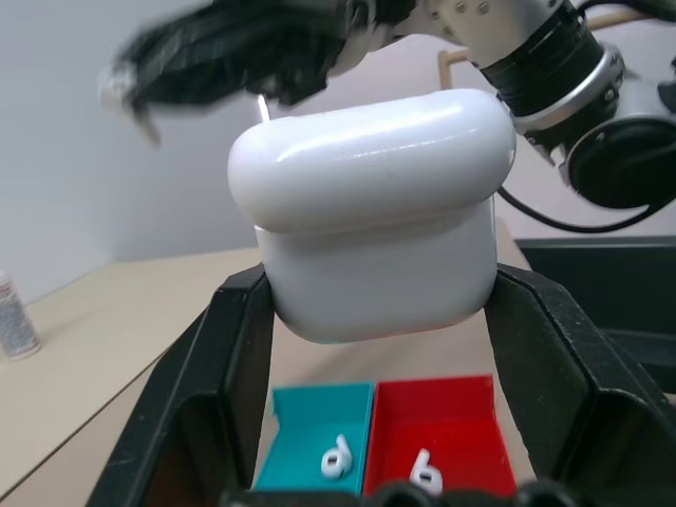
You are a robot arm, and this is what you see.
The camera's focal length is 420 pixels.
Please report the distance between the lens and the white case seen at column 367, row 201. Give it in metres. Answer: 0.072 m
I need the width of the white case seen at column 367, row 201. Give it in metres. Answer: 0.046 m
